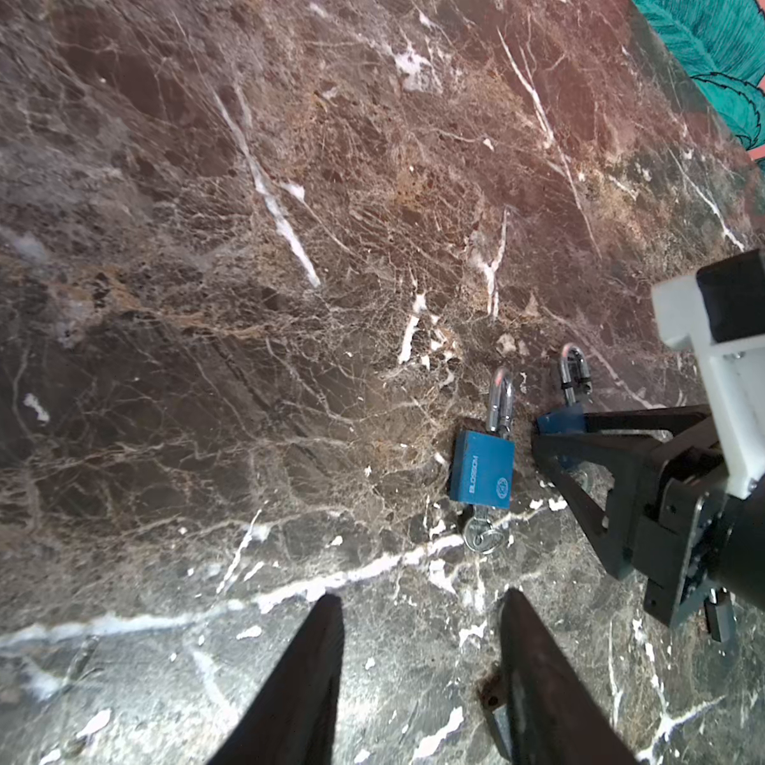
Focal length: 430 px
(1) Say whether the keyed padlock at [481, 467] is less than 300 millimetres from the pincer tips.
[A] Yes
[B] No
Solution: [A] Yes
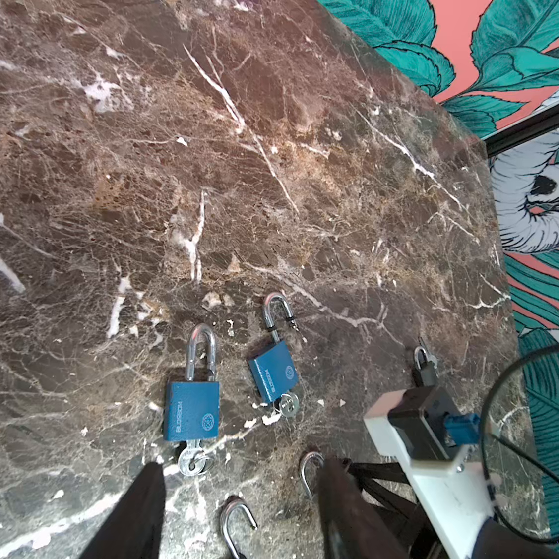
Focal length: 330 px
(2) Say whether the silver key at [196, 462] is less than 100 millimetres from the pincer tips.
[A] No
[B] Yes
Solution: [A] No
